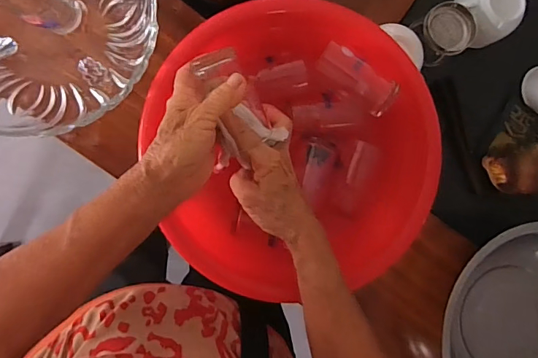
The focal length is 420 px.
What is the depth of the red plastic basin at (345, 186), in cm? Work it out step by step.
Endpoints: (289, 0), (289, 304)
Real size ≈ 34.4 cm
Size in pixels = 304 - 0 = 304 px
Distance from the camera = focal length * real size / size in pixels = 420 * 34.4 / 304 = 47.5 cm
